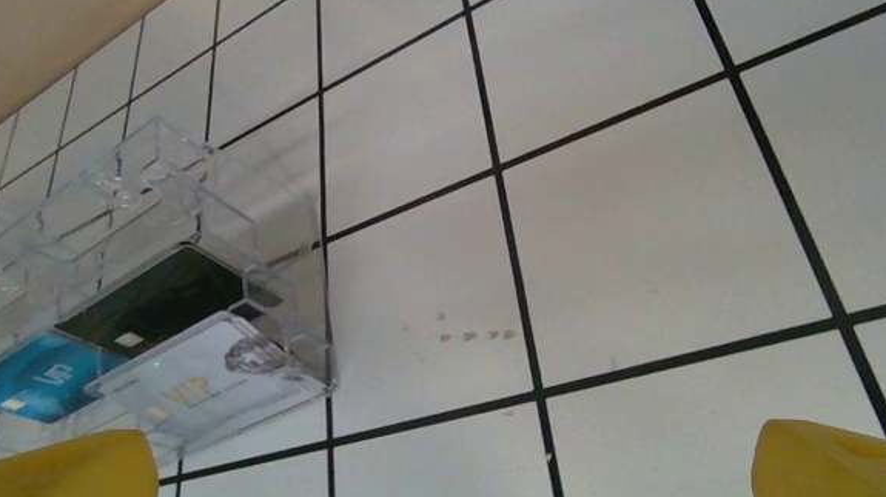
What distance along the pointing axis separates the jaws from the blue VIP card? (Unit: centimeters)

17.0

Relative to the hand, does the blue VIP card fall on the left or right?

left

